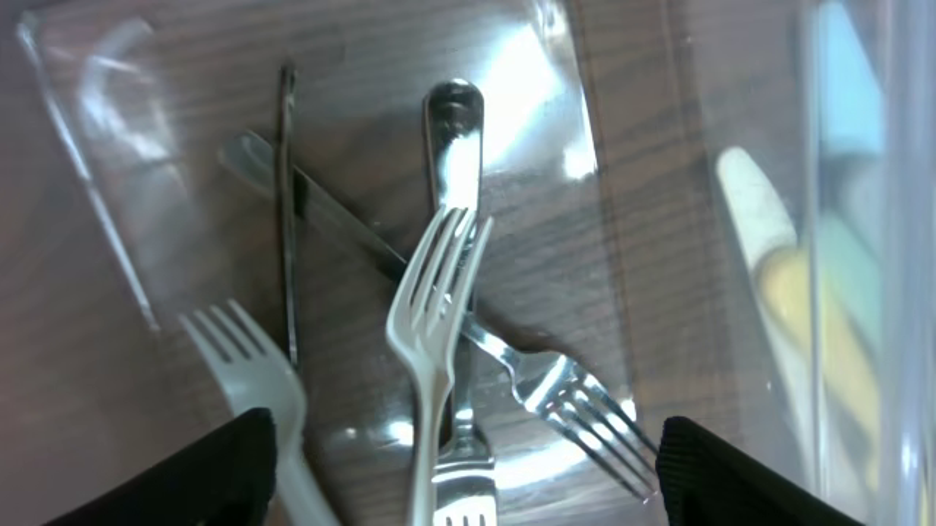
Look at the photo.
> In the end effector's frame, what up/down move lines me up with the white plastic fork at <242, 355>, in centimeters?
down: 3.0 cm
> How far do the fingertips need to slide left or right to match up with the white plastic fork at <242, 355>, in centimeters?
left: 8.0 cm
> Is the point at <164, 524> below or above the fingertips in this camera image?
below
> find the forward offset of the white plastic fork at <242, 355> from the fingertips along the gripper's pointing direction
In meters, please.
0.065 m
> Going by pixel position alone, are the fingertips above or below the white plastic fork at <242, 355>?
below
